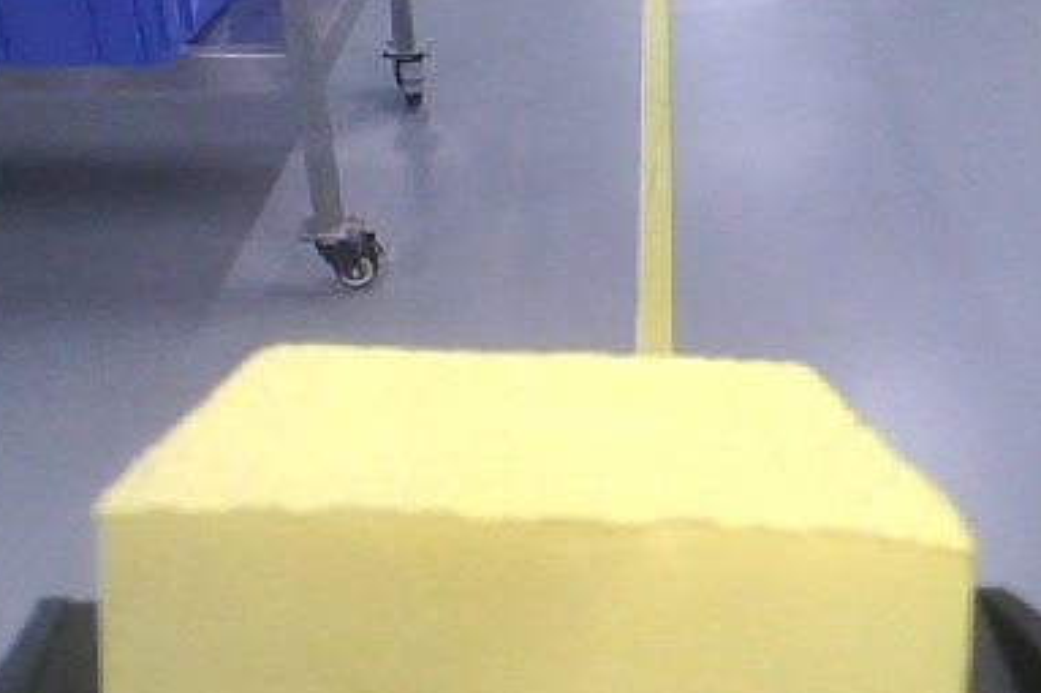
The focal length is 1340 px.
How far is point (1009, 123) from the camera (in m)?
2.504
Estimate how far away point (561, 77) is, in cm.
277.3
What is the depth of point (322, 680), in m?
0.079
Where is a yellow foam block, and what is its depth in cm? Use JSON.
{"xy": [534, 678], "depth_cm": 8.0}
